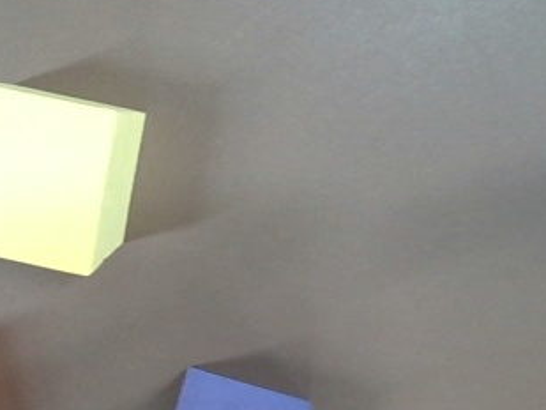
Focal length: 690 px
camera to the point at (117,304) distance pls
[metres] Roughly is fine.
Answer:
0.31 metres
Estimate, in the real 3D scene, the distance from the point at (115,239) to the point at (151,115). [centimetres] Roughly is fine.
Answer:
6 centimetres
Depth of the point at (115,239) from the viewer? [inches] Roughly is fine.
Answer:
11 inches
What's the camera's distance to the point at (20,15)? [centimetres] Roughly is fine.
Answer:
29 centimetres
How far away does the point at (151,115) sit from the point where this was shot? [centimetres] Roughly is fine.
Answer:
30 centimetres
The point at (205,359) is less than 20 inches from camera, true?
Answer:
yes
